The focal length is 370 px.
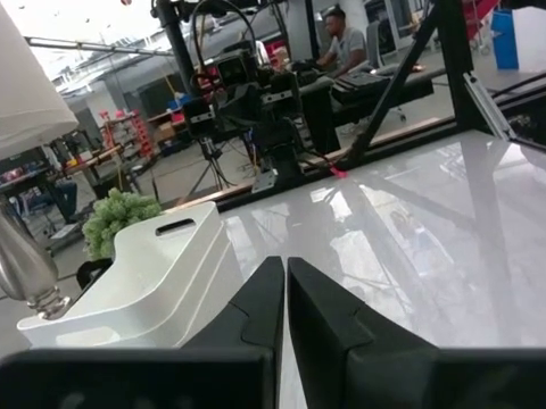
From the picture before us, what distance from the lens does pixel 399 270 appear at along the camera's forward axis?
1.162 ft

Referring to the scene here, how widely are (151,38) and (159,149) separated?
4.236 feet

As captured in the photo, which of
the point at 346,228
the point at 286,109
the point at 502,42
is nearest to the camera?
the point at 346,228

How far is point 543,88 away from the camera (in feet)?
2.193

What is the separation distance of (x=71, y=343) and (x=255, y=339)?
0.277m

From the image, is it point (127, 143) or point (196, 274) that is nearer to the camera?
point (196, 274)

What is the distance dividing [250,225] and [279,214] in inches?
1.99

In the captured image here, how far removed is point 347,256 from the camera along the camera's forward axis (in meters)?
0.408

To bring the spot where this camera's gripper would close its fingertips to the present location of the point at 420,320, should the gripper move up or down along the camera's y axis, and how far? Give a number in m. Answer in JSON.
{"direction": "down", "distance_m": 0.071}

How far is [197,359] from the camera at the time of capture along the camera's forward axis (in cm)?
3.5

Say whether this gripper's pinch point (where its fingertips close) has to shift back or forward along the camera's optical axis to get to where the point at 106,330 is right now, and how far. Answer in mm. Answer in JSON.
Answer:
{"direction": "forward", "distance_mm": 154}

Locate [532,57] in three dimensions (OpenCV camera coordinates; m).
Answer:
(2.146, -1.218, 3.166)

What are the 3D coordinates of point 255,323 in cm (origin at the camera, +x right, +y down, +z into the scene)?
(-0.3, 2.1, 6.6)

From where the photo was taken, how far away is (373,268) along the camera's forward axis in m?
0.373

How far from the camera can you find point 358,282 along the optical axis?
36.4cm

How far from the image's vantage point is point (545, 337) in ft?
0.791

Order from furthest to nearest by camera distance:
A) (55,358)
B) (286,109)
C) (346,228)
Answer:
(286,109) → (346,228) → (55,358)

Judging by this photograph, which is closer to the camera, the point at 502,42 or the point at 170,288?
the point at 170,288

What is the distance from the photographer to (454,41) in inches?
25.79

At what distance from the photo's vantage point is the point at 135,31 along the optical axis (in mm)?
4154

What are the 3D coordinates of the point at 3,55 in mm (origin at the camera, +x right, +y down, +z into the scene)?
(-271, -151, 354)

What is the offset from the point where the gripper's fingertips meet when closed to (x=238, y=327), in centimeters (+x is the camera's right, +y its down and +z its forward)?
(-1.0, 0.1, -4.6)

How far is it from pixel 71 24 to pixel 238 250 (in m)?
4.567

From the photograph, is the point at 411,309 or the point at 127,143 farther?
the point at 127,143

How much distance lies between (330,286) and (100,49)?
4832mm

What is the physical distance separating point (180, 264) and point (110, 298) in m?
0.143

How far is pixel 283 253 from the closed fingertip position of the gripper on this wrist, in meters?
0.359
